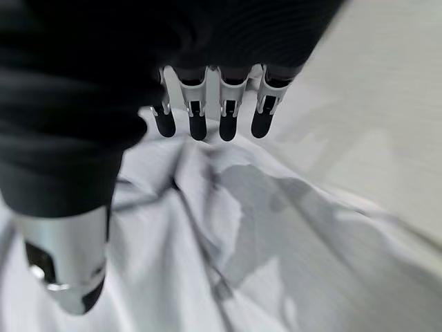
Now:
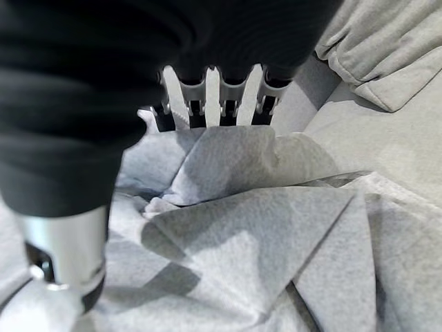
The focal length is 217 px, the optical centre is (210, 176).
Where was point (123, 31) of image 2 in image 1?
on the gripper
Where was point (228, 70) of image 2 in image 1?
on the gripper
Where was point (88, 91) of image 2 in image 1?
on the gripper
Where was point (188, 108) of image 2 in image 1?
on the gripper
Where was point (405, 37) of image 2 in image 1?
hidden
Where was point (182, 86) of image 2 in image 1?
on the gripper
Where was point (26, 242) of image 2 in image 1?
on the gripper
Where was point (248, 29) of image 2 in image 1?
on the gripper
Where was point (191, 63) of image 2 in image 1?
on the gripper
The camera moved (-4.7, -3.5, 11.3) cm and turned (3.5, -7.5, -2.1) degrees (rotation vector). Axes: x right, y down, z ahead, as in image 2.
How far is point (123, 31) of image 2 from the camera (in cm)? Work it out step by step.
Same point in image 1: it moves with the camera, so can't triangulate
Depth ≈ 4.4 cm
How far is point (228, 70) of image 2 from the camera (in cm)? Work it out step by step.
Same point in image 1: it moves with the camera, so can't triangulate
Depth ≈ 8.2 cm
